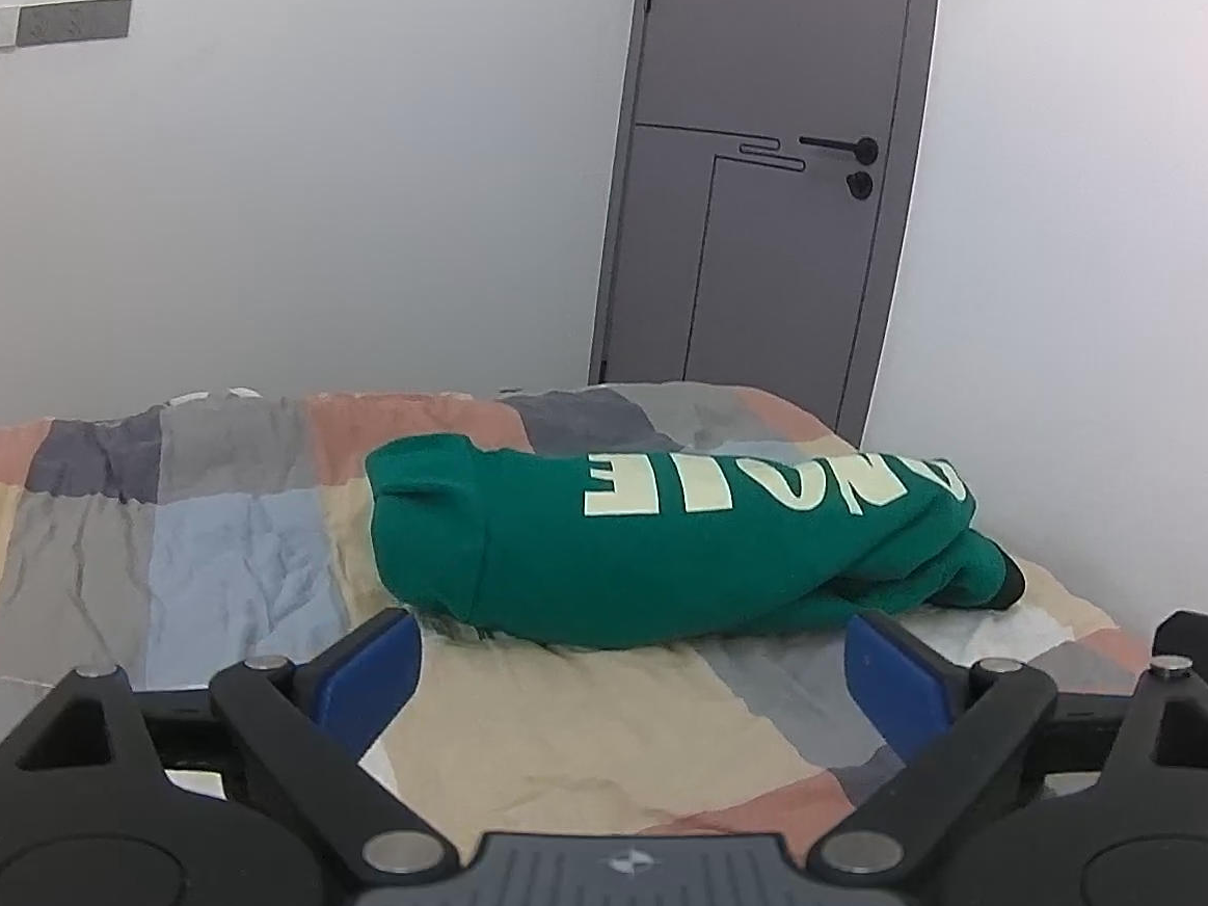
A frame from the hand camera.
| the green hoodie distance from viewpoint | 55.8 cm |
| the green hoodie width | 14.7 cm |
